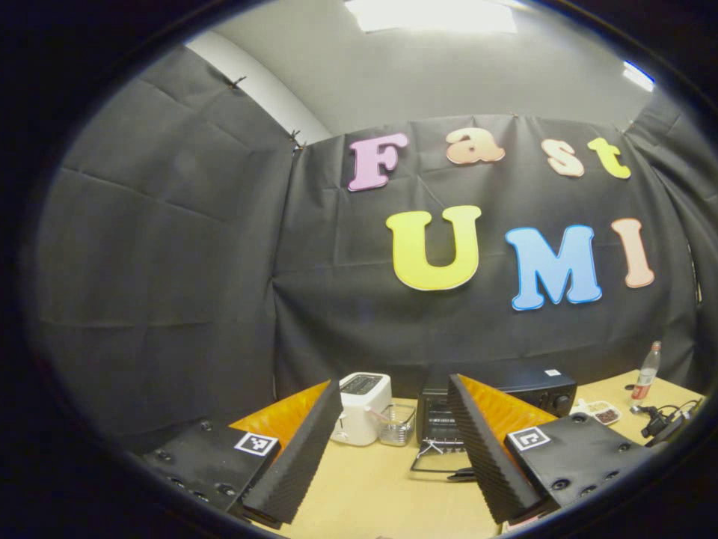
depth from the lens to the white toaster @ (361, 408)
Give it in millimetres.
Approximately 457 mm.

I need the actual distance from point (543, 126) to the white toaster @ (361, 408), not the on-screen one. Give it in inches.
Approximately 61 in.

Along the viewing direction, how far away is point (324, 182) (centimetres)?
Approximately 110 cm.

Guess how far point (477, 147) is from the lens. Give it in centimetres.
Approximately 84 cm.

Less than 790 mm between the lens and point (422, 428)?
Yes.

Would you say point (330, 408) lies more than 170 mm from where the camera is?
No.

